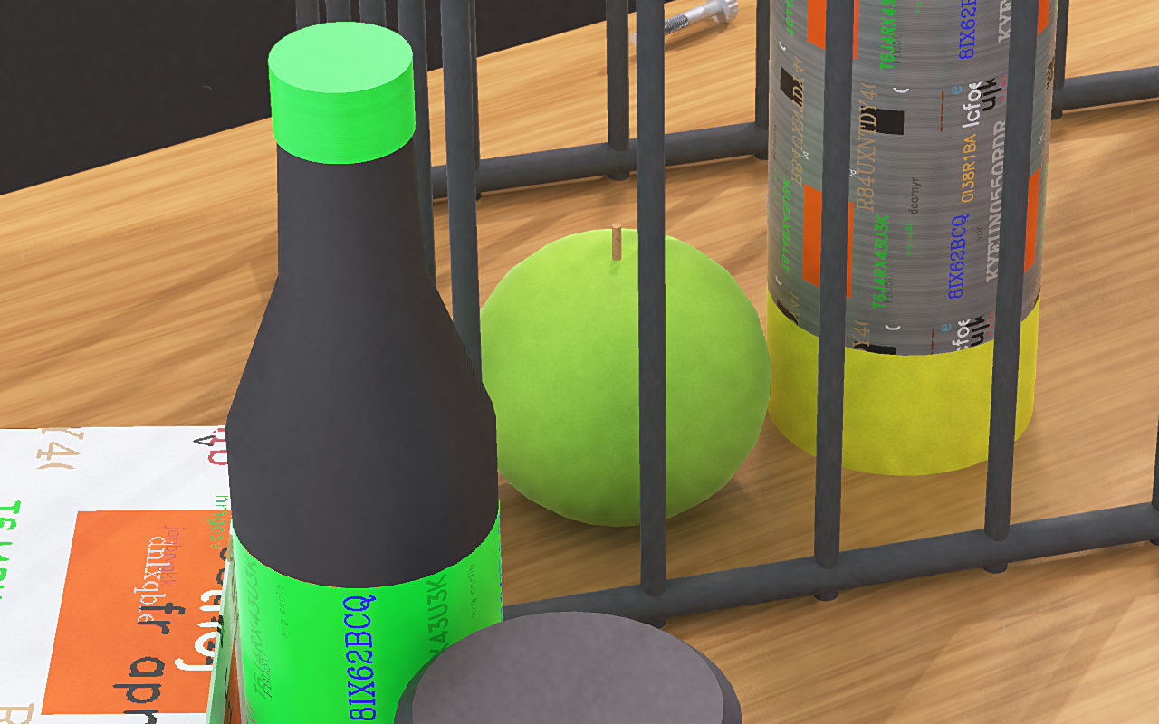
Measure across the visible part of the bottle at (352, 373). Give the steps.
True size ≈ 5.1 cm
Edges: (241, 378), (475, 368)
Apparent size = √((475 - 241)² + (378 - 368)²) = 234 px
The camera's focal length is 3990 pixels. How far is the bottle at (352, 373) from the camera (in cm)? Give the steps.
Depth = focal length · true size / apparent size = 3990 · 5.1 / 234 = 87.0 cm
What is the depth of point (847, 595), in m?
1.056
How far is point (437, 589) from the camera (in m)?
0.878
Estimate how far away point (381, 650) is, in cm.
88.1
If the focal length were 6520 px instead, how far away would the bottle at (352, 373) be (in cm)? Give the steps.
Depth = focal length · true size / apparent size = 6520 · 5.1 / 234 = 142.1 cm
